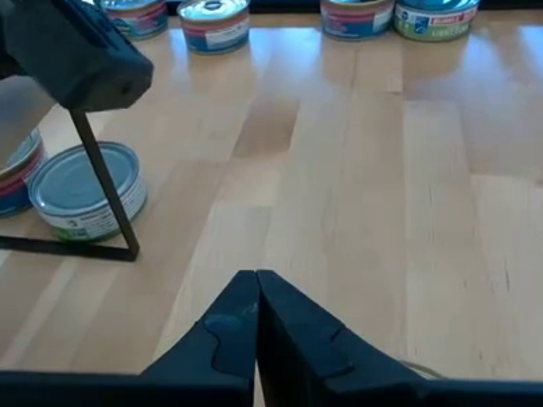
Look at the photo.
Compared with the jaws, is the silver-topped tin at 88,191 on the left or the right?
=> left
would 0.09 meters of forward travel leave the gripper short of the silver-topped tin at 88,191
Return a boolean.
=> True
